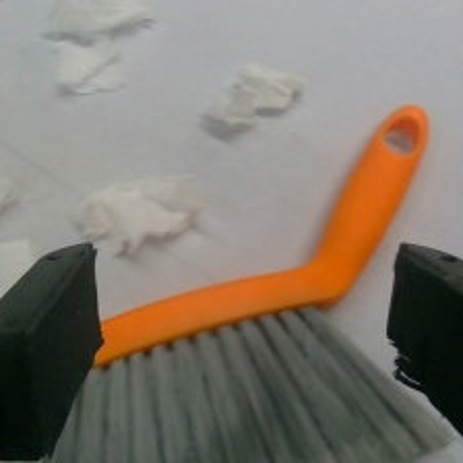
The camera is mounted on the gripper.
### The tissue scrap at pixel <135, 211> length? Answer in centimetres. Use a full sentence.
Along its longest axis, the tissue scrap at pixel <135, 211> measures 5.5 centimetres.

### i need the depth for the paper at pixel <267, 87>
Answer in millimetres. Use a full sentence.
The distance between the lens and the paper at pixel <267, 87> is 231 millimetres.

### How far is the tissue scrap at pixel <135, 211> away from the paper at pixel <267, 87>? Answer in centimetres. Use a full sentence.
The straight-line distance between the tissue scrap at pixel <135, 211> and the paper at pixel <267, 87> is 9.9 centimetres.

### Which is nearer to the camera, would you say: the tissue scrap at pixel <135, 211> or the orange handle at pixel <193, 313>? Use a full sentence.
Of the tissue scrap at pixel <135, 211> and the orange handle at pixel <193, 313>, the shallower in depth is the orange handle.

